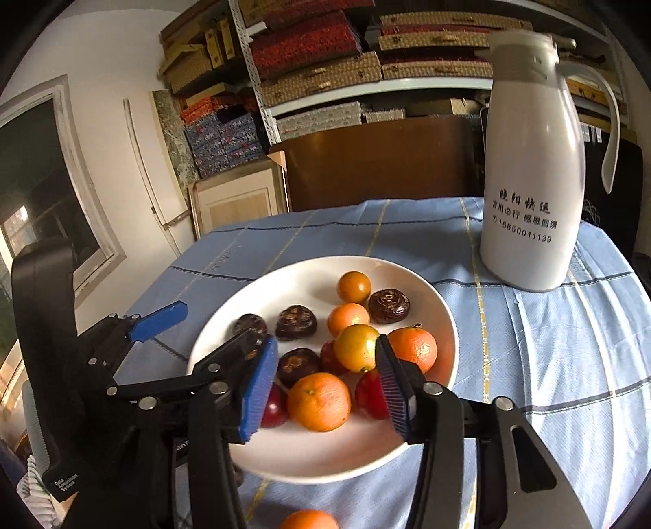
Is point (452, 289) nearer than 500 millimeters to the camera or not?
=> Yes.
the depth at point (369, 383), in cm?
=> Somewhere near 16.4 centimeters.
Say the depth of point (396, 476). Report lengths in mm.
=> Depth: 133 millimeters.
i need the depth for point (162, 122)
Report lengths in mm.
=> Estimated at 1013 millimeters.
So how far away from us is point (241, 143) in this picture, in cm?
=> 115.5 centimeters or so.
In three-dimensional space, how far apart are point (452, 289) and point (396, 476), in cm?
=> Around 21.0 centimeters.
